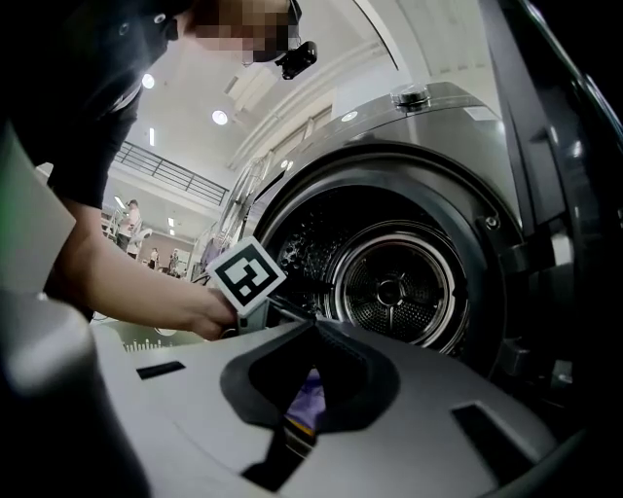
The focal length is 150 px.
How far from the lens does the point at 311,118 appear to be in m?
2.869

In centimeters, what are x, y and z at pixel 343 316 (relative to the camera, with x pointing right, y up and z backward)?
(12.9, -29.9, -61.5)

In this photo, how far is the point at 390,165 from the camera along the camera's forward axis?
0.153 metres

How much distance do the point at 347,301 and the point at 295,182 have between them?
0.557m

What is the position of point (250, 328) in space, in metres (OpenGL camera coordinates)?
(-0.074, -0.091, -0.151)

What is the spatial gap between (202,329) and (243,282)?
0.295 ft

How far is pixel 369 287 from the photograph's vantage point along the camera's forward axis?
0.592 m

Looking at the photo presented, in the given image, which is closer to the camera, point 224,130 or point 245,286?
point 245,286

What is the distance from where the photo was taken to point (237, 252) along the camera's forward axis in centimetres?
15.2

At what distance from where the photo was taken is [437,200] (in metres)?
0.113

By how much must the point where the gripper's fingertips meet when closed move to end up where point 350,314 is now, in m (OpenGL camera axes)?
(0.172, -0.239, -0.511)

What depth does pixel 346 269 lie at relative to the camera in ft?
2.200

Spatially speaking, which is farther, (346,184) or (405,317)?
(405,317)

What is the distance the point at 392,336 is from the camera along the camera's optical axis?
0.467 meters

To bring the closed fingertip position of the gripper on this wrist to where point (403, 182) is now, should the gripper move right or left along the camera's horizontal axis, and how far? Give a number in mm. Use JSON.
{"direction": "right", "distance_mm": 106}

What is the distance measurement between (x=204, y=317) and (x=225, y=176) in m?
5.605

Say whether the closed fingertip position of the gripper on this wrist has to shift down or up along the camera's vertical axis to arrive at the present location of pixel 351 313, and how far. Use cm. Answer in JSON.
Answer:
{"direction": "down", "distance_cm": 23.3}

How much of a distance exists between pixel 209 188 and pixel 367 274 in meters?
5.220

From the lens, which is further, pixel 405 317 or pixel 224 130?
pixel 224 130

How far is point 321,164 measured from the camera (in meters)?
0.231

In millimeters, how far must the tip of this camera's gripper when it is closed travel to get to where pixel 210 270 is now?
112

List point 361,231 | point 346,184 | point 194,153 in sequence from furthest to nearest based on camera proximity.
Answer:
point 194,153 → point 361,231 → point 346,184

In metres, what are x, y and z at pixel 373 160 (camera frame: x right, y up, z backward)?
(0.080, 0.121, -0.172)

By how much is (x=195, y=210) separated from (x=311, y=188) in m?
4.907

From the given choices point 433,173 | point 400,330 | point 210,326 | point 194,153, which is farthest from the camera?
point 194,153

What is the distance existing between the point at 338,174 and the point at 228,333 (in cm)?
27.1

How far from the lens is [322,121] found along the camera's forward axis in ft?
8.348
